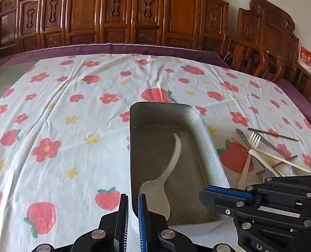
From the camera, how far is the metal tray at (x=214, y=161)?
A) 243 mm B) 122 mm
A
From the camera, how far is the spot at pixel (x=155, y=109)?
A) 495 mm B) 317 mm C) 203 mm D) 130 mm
B
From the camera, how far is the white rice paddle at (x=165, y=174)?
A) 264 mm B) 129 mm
A
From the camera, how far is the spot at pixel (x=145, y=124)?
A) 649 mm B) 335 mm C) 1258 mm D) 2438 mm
B
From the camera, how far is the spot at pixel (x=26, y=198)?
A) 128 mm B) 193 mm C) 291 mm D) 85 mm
B
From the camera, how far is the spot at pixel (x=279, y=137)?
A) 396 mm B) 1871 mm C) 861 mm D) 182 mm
A
